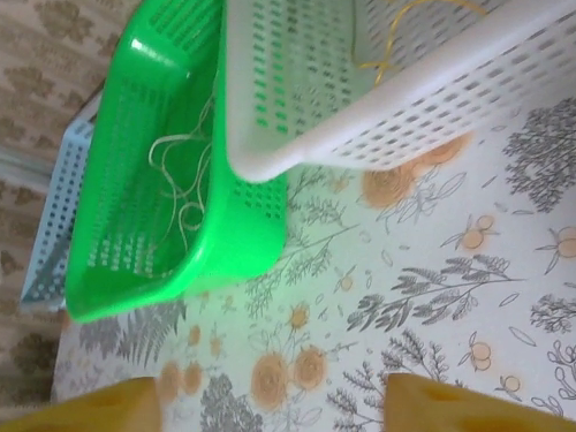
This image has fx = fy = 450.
The estimated depth of the green basket at pixel <240, 239> from the camera is 0.313 m.
Between point <209, 421> and point <51, 336>, the object deeper in the scene is point <51, 336>.
Of point <470, 264> and point <38, 55>, the one farther from the camera is point <38, 55>.
The segment joining point <327, 392> and the green basket at pixel <240, 239> has a length of 0.117 m.
From the lens, point <327, 392> is about 0.291 m away.
Seen from the camera, point <445, 275> lies at a depth of 0.257 m.
The actual distance between point <38, 55> and point <445, 275> is close to 0.605 m.
Along the camera's viewing axis, point <169, 16> is 0.524 m out.
